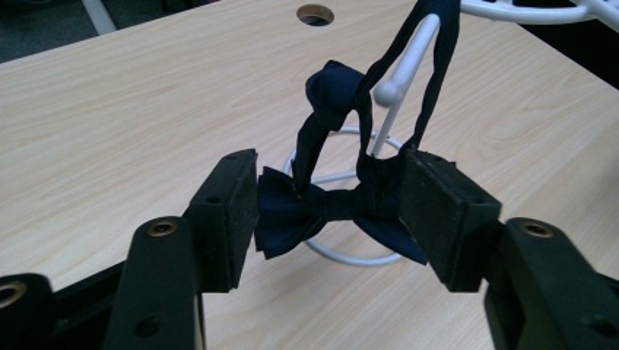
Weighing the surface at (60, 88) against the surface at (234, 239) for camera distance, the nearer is the surface at (234, 239).
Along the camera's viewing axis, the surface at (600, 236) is 28.8 centimeters out.
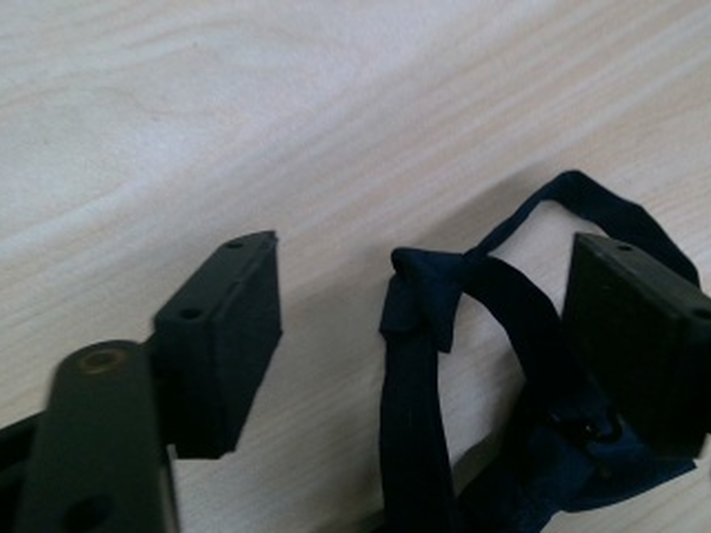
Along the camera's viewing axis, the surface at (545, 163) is 13.2 centimeters out.
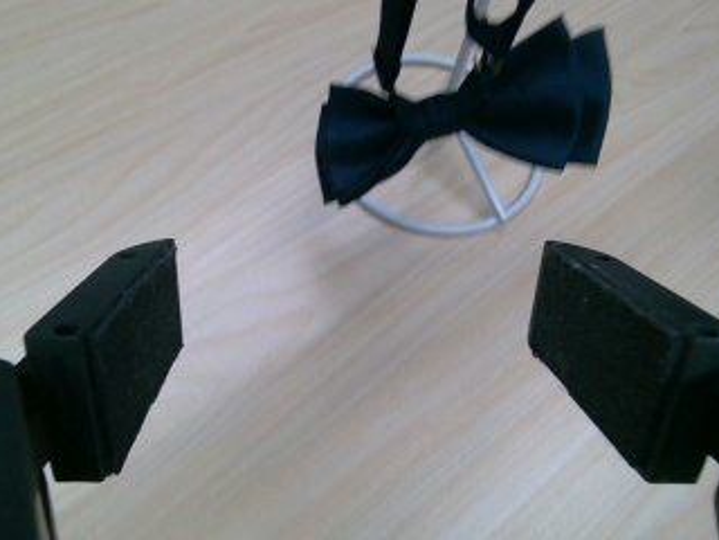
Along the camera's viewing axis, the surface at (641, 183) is 31.8 centimeters out.
